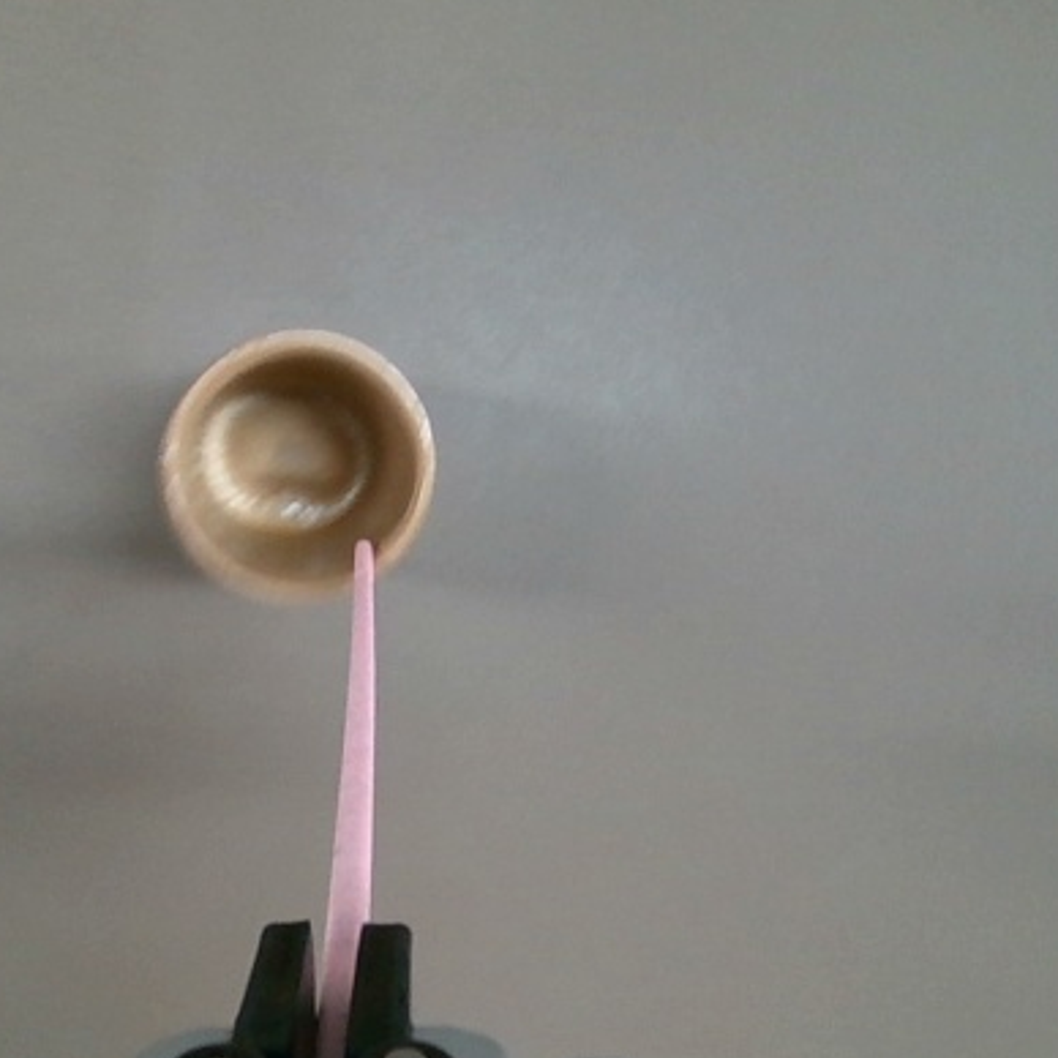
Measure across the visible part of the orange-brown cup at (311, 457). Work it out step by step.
Real span ≈ 8.7 cm
Edge pixels: (172, 523), (421, 406)
Span in pixels = √((421 - 172)² + (523 - 406)²) = 275 px
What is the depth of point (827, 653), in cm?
46.9
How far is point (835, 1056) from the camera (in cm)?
50.3
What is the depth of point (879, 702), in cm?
47.5
